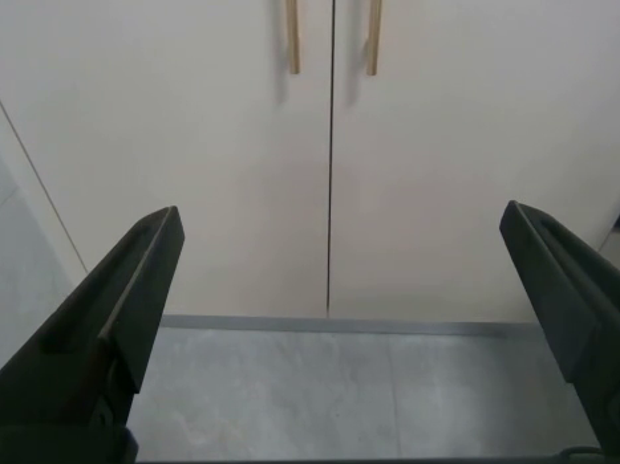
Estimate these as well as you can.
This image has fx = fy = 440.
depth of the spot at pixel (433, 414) Roughly 25.9 inches.
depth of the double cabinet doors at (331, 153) Roughly 18.8 inches.
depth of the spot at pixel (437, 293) Roughly 24.7 inches.
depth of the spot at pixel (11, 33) Roughly 15.7 inches.
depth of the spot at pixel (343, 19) Roughly 15.0 inches.
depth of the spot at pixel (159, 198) Roughly 20.6 inches.
